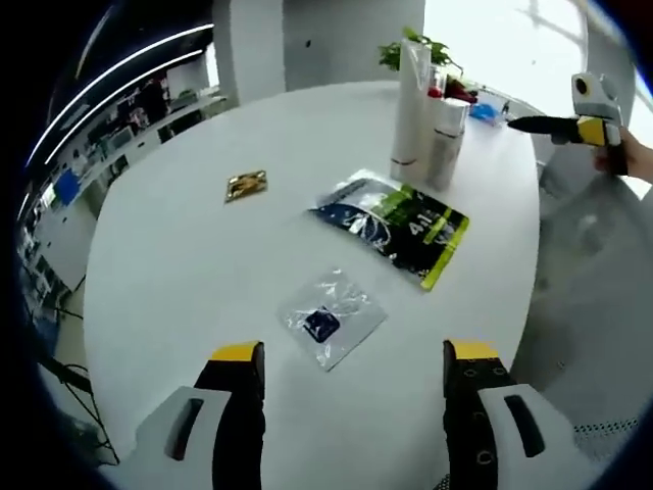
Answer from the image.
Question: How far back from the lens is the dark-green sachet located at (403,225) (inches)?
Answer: 8.5 in

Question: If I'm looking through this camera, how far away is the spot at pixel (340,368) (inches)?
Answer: 5.3 in

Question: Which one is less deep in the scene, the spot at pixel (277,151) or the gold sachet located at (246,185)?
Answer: The gold sachet located at (246,185)

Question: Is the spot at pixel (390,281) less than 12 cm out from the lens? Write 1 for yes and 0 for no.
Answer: 0

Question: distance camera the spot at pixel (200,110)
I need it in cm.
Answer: 178.1 cm

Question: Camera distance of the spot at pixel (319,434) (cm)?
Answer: 10.3 cm

